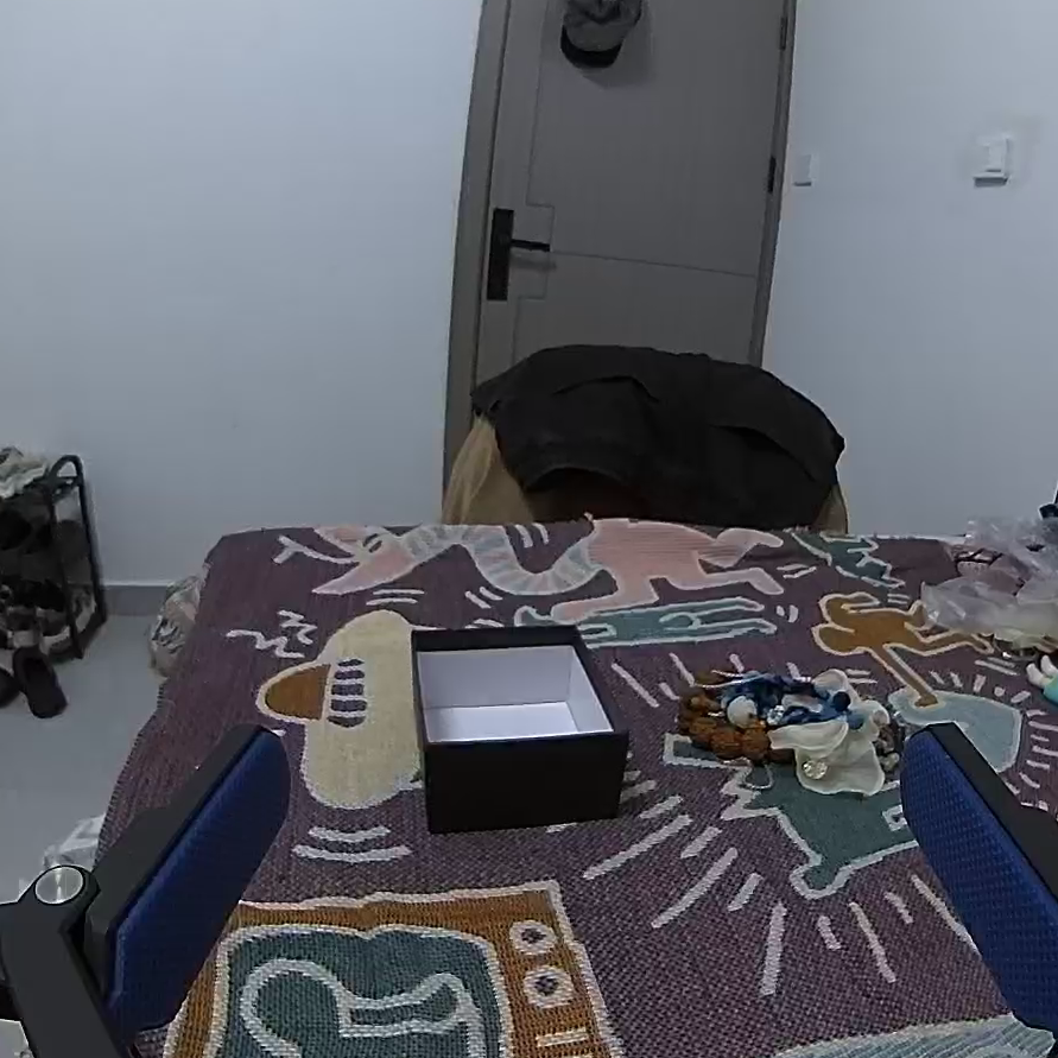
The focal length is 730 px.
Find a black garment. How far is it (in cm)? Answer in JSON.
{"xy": [705, 441], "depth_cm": 93.7}
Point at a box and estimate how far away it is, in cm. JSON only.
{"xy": [521, 746], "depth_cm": 34.3}
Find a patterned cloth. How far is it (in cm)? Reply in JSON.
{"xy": [501, 1030], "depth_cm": 24.2}
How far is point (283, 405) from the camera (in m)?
1.764
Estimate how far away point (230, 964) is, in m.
0.241
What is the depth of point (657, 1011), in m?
0.257
